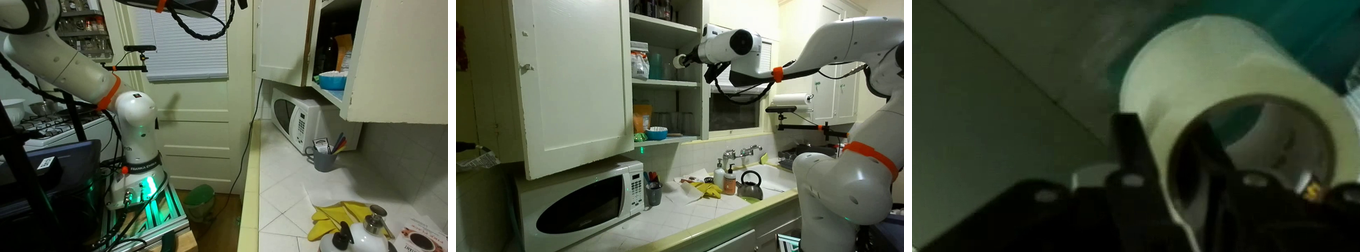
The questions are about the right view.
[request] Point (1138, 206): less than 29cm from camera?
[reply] yes
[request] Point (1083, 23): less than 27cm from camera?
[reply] no
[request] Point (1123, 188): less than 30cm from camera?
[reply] yes
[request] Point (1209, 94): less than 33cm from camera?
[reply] yes
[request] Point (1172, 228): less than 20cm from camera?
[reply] yes
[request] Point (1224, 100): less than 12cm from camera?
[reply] no
